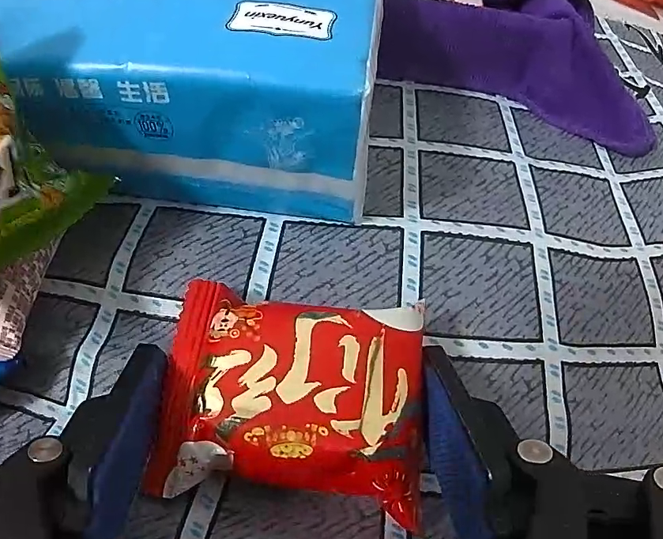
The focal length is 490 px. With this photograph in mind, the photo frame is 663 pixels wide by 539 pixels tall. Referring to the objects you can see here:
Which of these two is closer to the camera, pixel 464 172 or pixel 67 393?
pixel 67 393

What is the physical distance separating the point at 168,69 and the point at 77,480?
93 millimetres

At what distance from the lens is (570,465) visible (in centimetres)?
7.3

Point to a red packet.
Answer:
[291,397]

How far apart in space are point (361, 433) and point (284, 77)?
8.0 cm

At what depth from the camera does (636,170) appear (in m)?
0.170

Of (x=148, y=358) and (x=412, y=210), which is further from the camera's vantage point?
(x=412, y=210)

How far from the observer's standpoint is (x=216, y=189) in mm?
141

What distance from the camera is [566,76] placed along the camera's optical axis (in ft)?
0.568

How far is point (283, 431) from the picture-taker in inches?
3.70

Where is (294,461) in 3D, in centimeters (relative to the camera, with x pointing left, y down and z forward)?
(0.7, 3.9, 9.3)

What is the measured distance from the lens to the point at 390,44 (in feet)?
0.598

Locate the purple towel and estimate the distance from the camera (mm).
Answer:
(533, 41), 168 mm

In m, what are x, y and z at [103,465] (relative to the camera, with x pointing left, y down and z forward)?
(0.037, 0.033, 0.069)

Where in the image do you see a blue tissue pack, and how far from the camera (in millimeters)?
[201, 81], 107 millimeters

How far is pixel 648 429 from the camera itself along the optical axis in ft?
0.370

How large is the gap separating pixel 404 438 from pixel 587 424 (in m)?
0.059

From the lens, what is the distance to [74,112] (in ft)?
0.390

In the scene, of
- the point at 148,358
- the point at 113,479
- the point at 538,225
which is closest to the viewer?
the point at 113,479

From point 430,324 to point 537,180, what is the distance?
7.5cm
